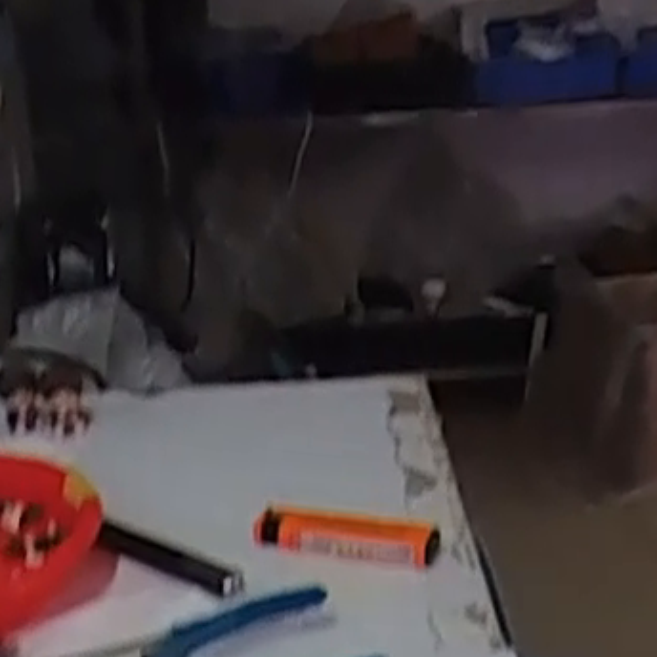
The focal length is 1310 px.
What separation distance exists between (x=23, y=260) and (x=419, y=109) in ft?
3.793

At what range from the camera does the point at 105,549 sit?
0.567 meters

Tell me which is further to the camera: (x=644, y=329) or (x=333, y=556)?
(x=644, y=329)

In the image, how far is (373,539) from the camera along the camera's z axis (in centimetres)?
56.0

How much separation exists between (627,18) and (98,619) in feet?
5.768

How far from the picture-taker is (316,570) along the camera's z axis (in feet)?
1.845

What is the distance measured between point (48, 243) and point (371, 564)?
1.408 feet

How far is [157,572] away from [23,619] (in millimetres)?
71

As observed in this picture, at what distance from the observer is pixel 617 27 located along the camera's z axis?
2148mm

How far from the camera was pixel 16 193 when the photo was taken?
35.76 inches

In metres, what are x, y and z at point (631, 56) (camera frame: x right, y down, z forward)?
(0.471, -0.423, 2.160)

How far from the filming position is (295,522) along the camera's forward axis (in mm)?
579

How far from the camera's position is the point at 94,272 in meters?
0.917

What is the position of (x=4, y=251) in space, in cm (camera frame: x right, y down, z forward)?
(-21.8, -5.3, 87.5)

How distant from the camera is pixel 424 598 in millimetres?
528

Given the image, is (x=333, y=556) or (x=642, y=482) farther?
(x=642, y=482)

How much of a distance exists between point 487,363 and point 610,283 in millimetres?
516

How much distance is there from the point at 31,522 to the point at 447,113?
1.499m

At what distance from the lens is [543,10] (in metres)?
2.124

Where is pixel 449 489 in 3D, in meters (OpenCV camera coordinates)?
(0.057, 0.076, 0.621)
